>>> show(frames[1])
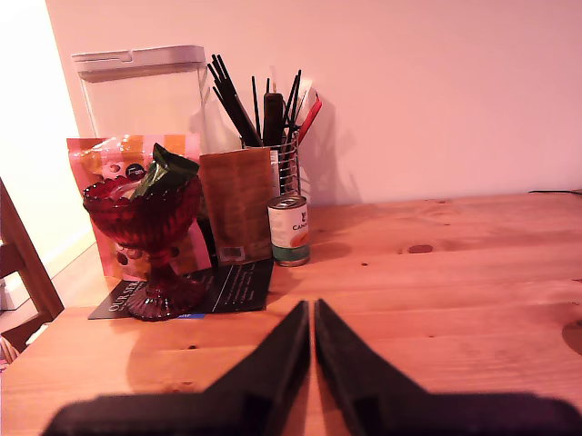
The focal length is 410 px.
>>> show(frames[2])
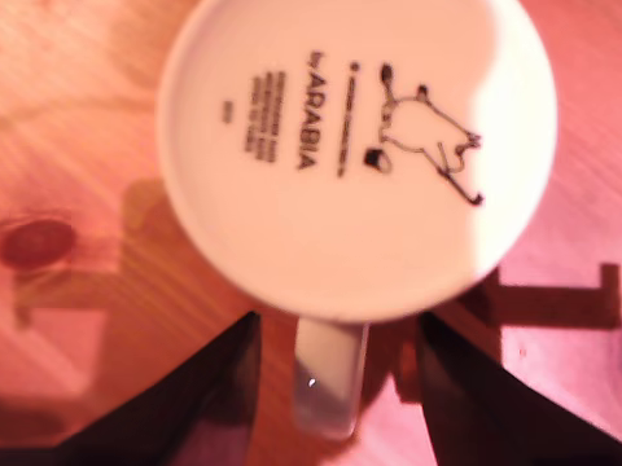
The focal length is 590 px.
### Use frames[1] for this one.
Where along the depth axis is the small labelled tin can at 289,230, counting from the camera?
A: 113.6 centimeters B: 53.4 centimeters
B

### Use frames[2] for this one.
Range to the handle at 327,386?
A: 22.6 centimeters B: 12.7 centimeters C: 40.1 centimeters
B

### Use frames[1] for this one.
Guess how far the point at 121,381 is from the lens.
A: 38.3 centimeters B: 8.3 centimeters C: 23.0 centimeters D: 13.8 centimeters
A

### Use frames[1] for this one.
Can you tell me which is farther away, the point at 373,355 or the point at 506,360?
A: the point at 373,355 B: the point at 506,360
B

